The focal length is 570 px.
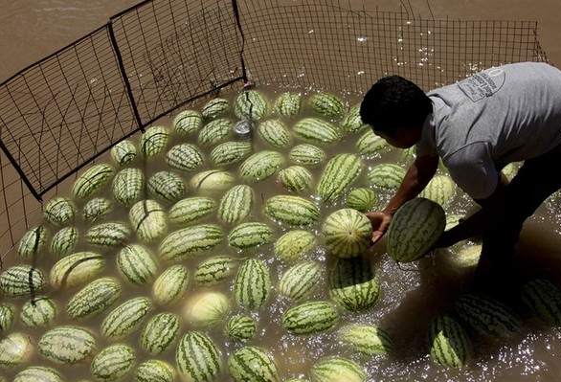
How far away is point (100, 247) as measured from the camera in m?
4.45

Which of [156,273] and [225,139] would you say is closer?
[156,273]

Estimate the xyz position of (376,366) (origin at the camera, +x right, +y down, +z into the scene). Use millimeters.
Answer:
(591, 1076, 3467)

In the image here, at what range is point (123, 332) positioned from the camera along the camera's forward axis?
12.6 feet

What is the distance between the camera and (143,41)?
22.2ft

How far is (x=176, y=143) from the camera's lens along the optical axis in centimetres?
536

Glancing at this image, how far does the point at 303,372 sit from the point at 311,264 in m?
0.78

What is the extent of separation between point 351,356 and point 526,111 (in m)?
1.77

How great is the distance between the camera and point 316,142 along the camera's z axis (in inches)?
197

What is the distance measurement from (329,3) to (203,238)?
383 cm

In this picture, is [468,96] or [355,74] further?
[355,74]

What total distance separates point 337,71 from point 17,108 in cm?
322

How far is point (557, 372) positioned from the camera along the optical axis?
3.38 metres

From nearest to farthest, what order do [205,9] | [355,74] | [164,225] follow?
[164,225]
[355,74]
[205,9]

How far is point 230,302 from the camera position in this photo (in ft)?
12.9

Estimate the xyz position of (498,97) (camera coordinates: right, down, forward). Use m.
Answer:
(1.18, -0.51, 3.11)

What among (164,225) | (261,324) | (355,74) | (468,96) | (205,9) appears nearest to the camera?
(468,96)

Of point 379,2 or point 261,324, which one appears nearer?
point 261,324

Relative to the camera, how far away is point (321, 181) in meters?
4.56

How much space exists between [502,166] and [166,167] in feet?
9.36

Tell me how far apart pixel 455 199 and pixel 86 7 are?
5375mm

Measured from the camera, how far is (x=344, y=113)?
531 cm

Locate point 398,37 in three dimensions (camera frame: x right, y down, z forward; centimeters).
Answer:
(128, -165, 624)
